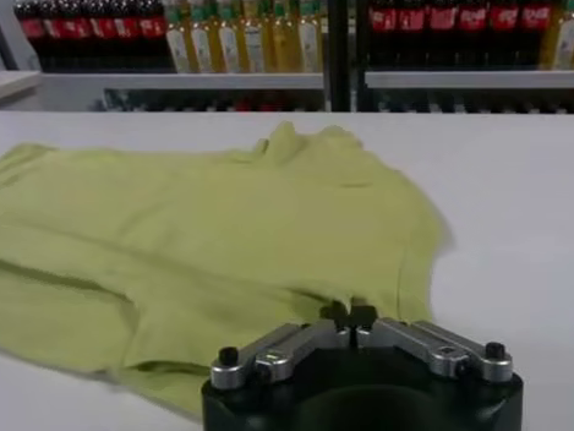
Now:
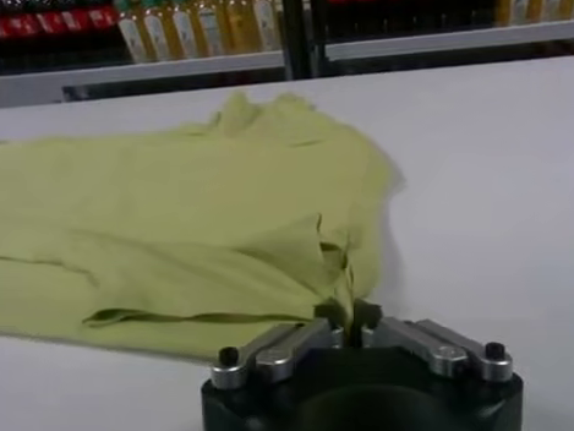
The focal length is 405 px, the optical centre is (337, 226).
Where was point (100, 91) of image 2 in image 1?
[140, 95]
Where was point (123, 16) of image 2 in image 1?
[171, 27]
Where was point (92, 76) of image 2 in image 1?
[134, 81]
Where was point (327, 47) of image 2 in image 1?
[367, 74]
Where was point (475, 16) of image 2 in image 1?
[518, 57]
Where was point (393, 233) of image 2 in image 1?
[439, 297]
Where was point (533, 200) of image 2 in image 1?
out of view
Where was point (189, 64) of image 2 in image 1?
[229, 78]
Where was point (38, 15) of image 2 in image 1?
[92, 19]
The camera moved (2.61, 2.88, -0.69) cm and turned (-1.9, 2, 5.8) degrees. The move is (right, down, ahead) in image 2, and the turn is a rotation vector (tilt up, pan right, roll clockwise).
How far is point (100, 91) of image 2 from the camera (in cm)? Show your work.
Same point in image 1: (140, 95)
Lens distortion: small
Without the rotation = (140, 95) rotated by (1.9, -2, -5.8) degrees = (107, 99)
Shift in y = 99 - 91 = 8 px, too small to triangulate
Depth by eye ~ 131.3 cm
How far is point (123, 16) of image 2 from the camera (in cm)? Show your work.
Same point in image 1: (171, 27)
Lens distortion: small
Without the rotation = (171, 27) rotated by (1.9, -2, -5.8) degrees = (131, 26)
Shift in y = 26 - 16 = 10 px
Pixels from centre = 26 - 226 = -200 px
Depth = (focal length * move down - pixels from centre * move ahead) / shift = (405 * 2.88 - (-200) * (-0.69)) / 10 = (1166.4 - 138) / 10 = 1028.4 / 10 = 102.8 cm
